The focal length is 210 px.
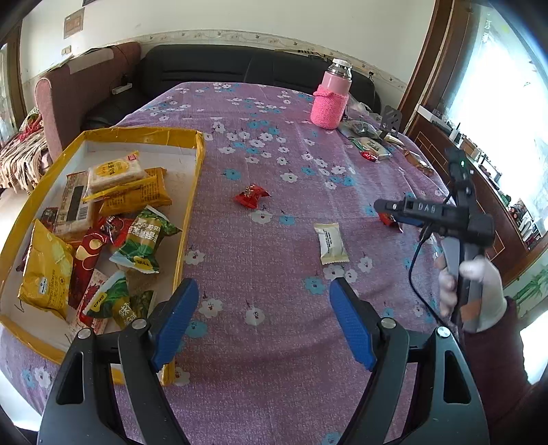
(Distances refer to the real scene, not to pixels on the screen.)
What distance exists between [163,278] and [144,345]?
0.129 m

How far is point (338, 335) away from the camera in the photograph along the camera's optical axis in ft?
0.580

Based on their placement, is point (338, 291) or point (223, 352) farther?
point (223, 352)

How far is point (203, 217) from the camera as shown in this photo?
24.0 cm

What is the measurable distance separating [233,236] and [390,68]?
205.9 cm

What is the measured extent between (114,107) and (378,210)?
4.835ft

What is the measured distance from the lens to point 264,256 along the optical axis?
224 millimetres

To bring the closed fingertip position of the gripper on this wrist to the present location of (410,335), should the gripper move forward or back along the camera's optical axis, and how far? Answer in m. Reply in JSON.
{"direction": "back", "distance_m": 0.067}

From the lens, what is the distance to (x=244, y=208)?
0.859 feet

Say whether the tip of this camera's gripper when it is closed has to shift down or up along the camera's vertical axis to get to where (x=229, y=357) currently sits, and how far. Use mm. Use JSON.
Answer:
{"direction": "down", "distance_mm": 76}

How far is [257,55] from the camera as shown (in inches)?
44.44

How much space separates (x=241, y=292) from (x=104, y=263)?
0.145m

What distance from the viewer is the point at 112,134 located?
25.8cm

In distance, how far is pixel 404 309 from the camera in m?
0.206

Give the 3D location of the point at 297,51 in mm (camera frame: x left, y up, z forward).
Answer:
(-263, 1341, 1211)

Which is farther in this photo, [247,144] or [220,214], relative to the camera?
[247,144]

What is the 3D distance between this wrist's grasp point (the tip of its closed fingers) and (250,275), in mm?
78

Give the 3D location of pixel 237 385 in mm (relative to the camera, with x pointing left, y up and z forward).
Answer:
(22, -132, 135)

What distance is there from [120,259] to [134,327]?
0.379 feet

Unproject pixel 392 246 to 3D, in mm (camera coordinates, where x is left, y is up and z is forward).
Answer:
(-191, -33, 270)

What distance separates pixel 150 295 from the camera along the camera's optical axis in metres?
0.156

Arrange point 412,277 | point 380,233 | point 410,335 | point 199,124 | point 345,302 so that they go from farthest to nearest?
point 199,124 > point 380,233 > point 412,277 > point 345,302 > point 410,335

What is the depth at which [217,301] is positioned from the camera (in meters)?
0.182

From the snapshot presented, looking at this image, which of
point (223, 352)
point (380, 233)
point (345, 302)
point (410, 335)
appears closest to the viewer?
point (410, 335)

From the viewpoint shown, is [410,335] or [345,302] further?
[345,302]

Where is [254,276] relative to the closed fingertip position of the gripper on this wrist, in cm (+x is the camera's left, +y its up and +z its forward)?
(0.9, -1.7, 7.6)

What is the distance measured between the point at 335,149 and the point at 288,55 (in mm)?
1289
